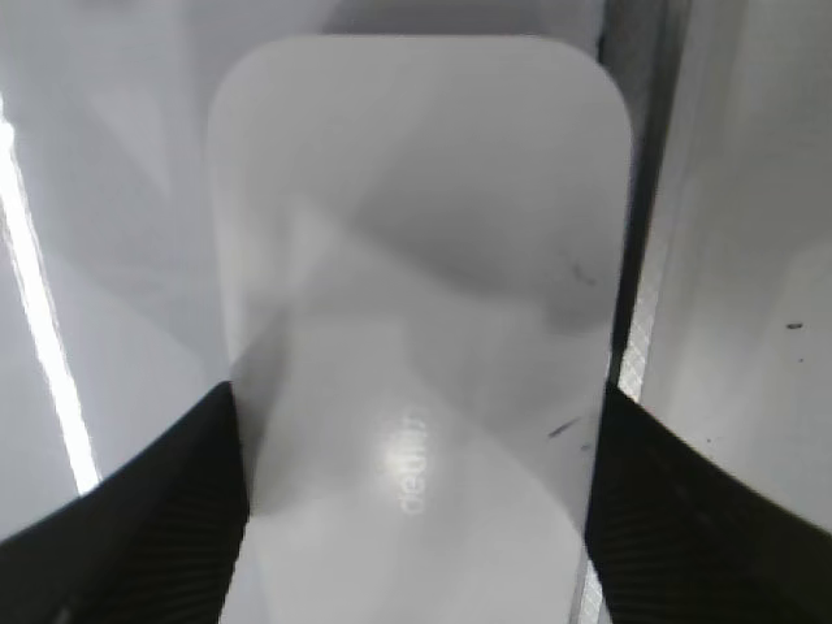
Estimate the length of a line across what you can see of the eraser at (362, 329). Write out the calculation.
Real size ≈ 6.3 cm
Edges: (226, 329), (610, 329)
Size in pixels = 610 − 226 = 384 px
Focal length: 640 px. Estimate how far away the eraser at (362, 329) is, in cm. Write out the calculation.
Distance = focal length × real size ÷ size in pixels = 640 × 6.3 ÷ 384 = 10.5 cm
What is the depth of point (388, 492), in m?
0.116
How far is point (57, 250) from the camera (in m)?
0.125
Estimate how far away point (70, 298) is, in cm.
12.9
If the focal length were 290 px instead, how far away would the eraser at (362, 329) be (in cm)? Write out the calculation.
Distance = focal length × real size ÷ size in pixels = 290 × 6.3 ÷ 384 = 4.8 cm
